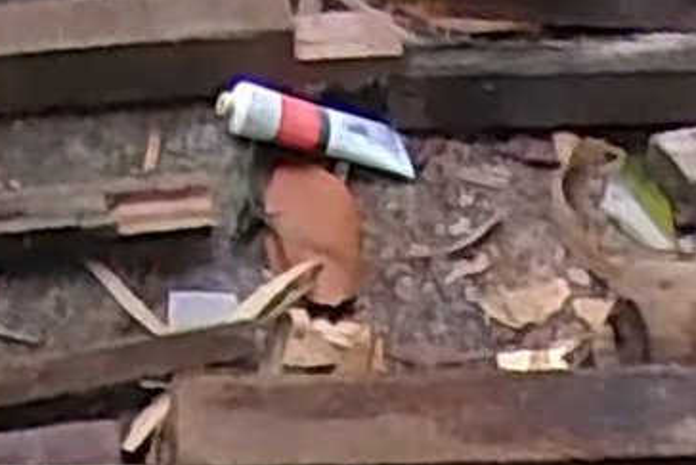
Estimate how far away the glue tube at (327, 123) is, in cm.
95.9
